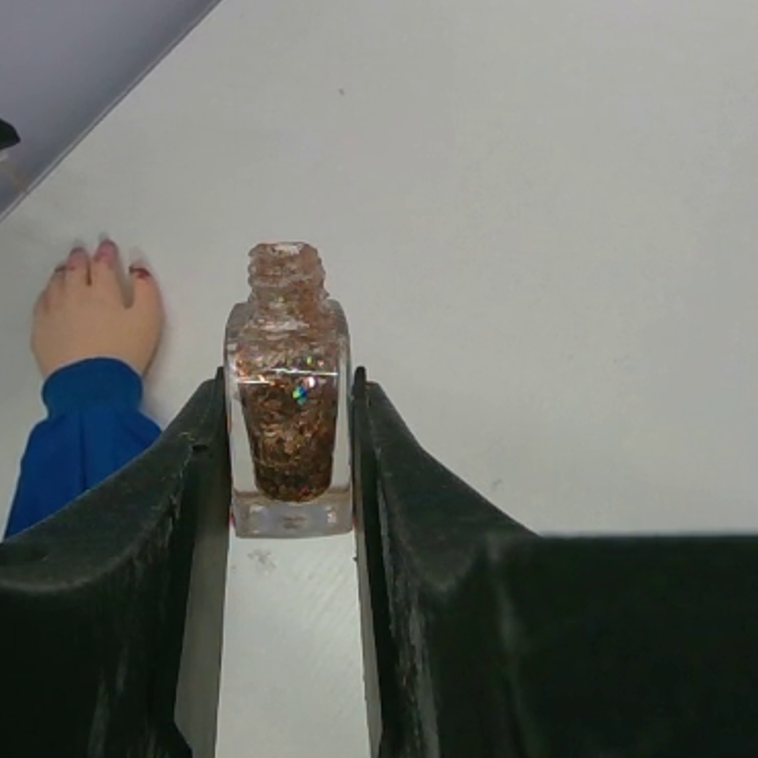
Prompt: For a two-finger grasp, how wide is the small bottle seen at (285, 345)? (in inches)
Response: About 0.7 inches

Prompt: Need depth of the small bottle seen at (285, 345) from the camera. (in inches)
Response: About 4.8 inches

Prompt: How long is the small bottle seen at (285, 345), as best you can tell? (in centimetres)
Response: About 4.7 centimetres

